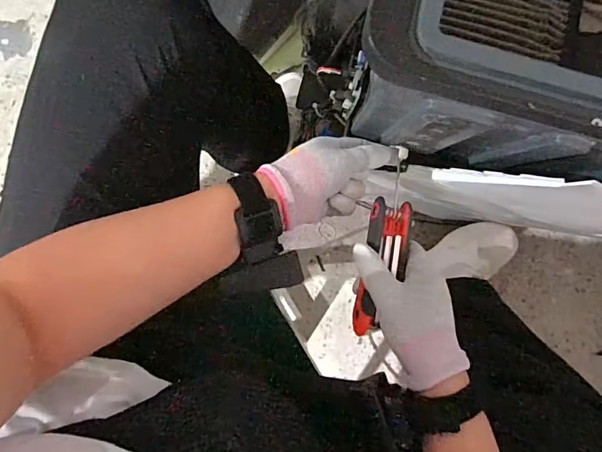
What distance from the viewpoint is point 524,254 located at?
89.6 cm

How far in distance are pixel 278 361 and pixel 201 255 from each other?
134 millimetres

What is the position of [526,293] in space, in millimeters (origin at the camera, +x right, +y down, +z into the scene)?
(462, 132, 890)

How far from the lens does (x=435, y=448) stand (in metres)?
0.379

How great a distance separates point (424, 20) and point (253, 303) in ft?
0.919

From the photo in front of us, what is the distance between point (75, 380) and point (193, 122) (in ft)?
0.866

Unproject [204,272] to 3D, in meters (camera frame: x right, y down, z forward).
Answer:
(-0.074, 0.034, 0.370)

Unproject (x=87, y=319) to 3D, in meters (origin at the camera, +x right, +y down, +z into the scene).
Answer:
(-0.147, 0.061, 0.338)

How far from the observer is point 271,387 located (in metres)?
0.428

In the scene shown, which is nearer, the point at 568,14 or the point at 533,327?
the point at 568,14

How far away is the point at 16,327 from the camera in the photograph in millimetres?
285

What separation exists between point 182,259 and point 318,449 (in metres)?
0.213

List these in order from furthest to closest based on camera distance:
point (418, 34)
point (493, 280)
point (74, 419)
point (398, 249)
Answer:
point (493, 280)
point (398, 249)
point (74, 419)
point (418, 34)

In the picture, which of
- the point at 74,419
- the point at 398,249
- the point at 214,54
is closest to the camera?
the point at 74,419

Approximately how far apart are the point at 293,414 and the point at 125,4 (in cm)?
39.9

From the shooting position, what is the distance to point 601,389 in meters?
0.897

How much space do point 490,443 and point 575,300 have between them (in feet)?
2.223

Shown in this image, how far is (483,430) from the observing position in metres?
0.365

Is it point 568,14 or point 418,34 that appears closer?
point 418,34

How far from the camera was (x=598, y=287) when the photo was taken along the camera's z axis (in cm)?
89.4

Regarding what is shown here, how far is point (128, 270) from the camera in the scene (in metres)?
0.344

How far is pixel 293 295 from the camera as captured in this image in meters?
0.888

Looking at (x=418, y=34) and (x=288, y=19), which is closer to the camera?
(x=418, y=34)
